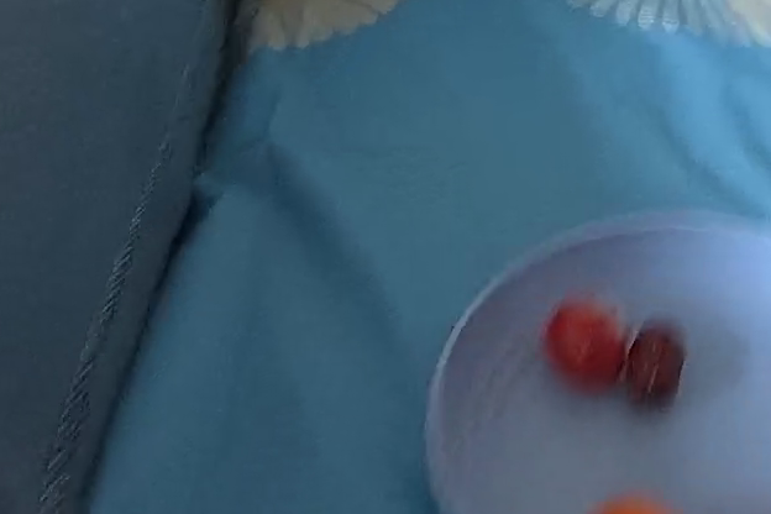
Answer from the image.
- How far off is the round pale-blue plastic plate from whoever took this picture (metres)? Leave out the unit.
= 0.308
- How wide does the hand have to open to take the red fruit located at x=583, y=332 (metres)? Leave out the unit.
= 0.029
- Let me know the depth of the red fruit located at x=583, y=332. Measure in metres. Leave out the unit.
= 0.321
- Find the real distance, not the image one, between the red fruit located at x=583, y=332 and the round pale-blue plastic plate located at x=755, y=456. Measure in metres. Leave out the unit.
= 0.074
